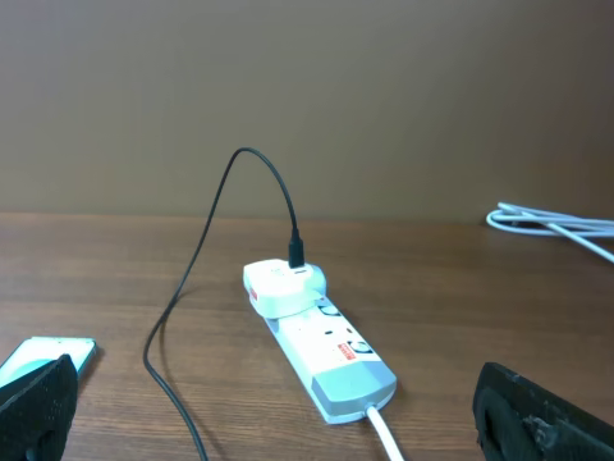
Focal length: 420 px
Operator: What lateral offset do the fingertips have to make up to be aligned with the socket at [319, 336]? A rough figure will do. Answer in a sentence.
Robot: The off-center distance of the socket at [319, 336] from the gripper centerline is 4 centimetres to the right.
Operator: Would a 10 centimetres advance of the TCP along its approach vector fall short of the socket at [319, 336]? (yes/no)
Robot: yes
Operator: How far do the arm's fingertips sit from the charger at [283, 291]? A rough figure will do. Answer in a sentence.
Robot: From the fingertips, the distance to the charger at [283, 291] comes to 28 centimetres.
